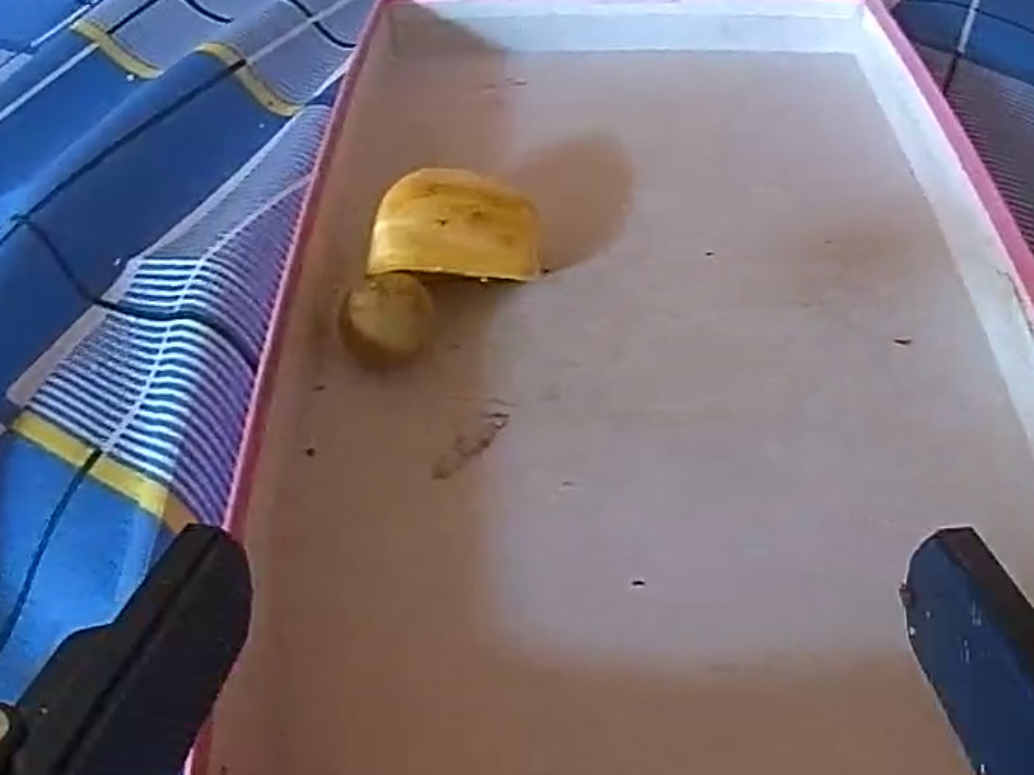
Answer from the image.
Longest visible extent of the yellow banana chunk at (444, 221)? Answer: 43 millimetres
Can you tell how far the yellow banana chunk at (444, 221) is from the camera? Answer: 234 millimetres
